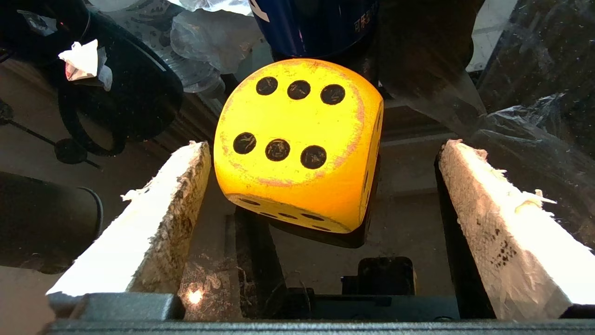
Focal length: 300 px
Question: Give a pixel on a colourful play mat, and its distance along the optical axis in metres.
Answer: Not in frame.

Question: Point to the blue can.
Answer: [316, 25]

